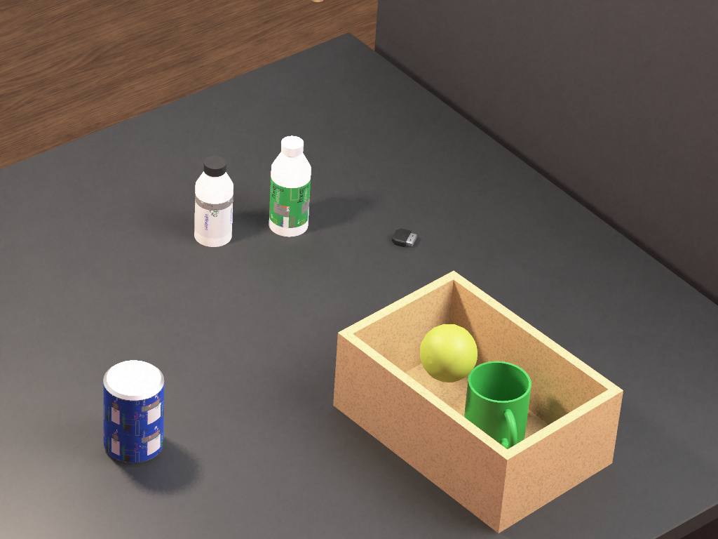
[INFO] depth of the bottle at pixel (289, 189): 3.65 meters.
[INFO] farther one between the spot at (610, 221) and the spot at (109, 376): The spot at (610, 221).
[INFO] depth of the can at pixel (133, 411): 3.27 meters.
